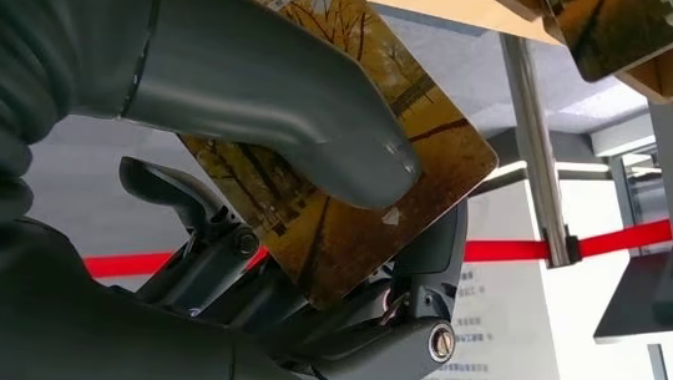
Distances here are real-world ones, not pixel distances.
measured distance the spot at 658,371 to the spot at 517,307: 123cm
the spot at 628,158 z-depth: 377cm
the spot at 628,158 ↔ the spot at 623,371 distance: 156cm
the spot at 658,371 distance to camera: 332cm
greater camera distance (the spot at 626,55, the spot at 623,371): the spot at 623,371
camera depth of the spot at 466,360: 342cm
